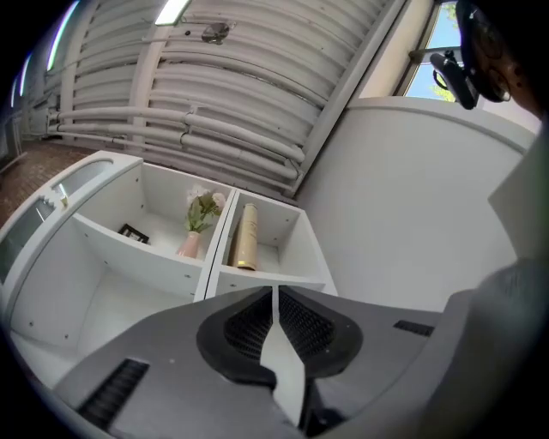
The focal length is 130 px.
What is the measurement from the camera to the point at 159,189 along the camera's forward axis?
1.384 feet

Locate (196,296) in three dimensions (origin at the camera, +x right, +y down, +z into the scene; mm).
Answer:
(-130, 127, 176)

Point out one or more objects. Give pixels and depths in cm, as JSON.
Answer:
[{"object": "book", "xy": [247, 237], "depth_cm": 31.1}]

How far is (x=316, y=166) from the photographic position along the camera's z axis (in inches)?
48.98

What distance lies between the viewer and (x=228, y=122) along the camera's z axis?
1.092m

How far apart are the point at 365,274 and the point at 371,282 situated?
4.5 cm

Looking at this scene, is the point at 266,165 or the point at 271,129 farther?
the point at 271,129

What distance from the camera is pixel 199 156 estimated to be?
95.2 cm

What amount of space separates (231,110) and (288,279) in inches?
58.96

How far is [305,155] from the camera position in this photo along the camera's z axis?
1.180 m

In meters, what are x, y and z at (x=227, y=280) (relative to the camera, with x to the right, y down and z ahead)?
(-0.101, 0.131, 0.250)

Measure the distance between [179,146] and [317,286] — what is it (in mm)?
1344

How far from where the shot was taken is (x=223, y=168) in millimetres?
1040

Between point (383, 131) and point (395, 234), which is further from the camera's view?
point (383, 131)

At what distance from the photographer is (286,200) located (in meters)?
1.353

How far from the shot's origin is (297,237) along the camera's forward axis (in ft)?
1.696

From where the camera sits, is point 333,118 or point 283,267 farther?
point 333,118

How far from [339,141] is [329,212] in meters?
0.655
